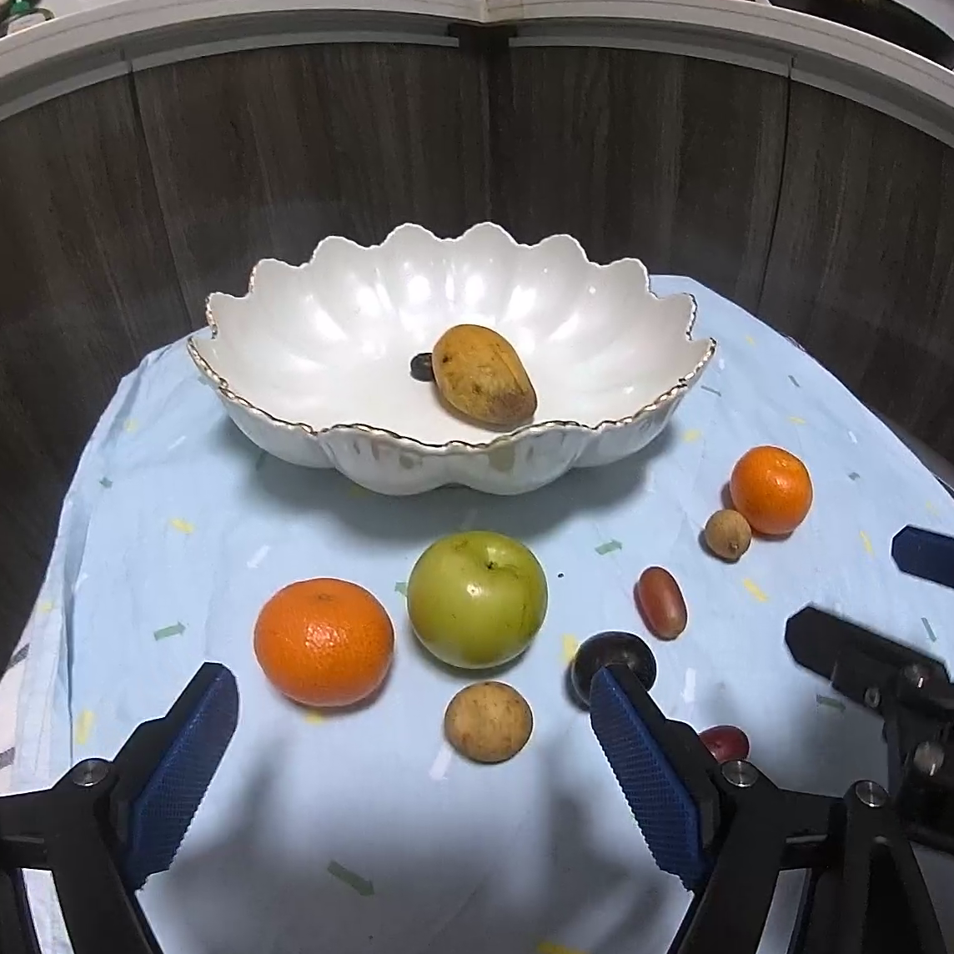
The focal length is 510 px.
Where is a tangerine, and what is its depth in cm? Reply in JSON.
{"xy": [323, 642], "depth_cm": 15.1}
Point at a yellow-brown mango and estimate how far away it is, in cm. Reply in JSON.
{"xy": [484, 376], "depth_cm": 24.8}
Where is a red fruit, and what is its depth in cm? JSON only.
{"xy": [723, 742], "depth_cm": 13.5}
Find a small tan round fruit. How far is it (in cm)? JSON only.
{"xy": [488, 721], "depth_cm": 14.6}
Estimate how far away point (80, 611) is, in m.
0.20
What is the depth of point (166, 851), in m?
0.07
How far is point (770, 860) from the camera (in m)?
0.05
